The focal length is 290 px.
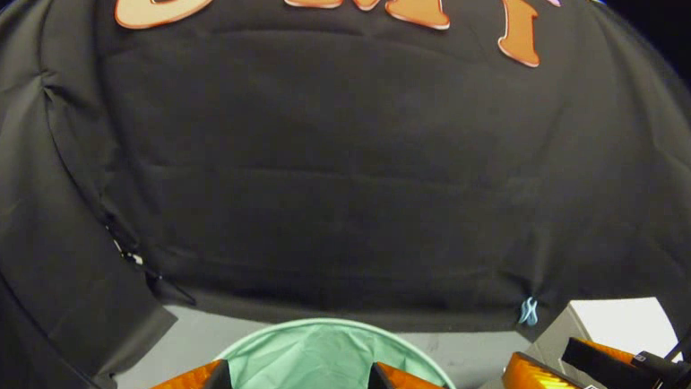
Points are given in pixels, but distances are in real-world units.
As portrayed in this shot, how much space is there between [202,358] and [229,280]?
0.940ft

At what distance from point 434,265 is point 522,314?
45.6cm

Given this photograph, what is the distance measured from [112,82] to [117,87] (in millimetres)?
25

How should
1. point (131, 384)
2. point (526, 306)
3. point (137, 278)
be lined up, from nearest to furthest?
1. point (131, 384)
2. point (137, 278)
3. point (526, 306)

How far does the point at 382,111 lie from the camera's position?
0.607m

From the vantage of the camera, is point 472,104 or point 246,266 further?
point 246,266

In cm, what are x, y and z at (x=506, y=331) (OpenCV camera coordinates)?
(64.8, 54.2, 85.8)

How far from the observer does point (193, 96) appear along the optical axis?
53.9 cm

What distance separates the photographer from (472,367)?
708 mm

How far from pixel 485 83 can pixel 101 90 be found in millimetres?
924

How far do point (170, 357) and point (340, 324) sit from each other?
1.935 feet

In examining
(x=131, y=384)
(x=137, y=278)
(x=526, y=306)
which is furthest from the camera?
(x=526, y=306)

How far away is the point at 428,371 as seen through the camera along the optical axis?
35.2cm

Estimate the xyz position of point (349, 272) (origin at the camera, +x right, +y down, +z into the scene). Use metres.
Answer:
(0.016, 0.250, 0.791)

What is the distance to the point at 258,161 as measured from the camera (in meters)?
0.629

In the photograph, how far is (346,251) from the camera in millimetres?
758

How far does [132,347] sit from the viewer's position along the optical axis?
0.557 metres

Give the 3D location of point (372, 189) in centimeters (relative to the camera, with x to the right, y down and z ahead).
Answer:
(6.5, -1.5, 68.5)

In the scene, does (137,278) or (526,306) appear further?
(526,306)

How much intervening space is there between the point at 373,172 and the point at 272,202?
25.4cm

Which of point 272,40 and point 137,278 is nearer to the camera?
point 272,40

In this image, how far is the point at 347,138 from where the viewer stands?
0.627 metres

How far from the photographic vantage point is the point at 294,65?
540mm
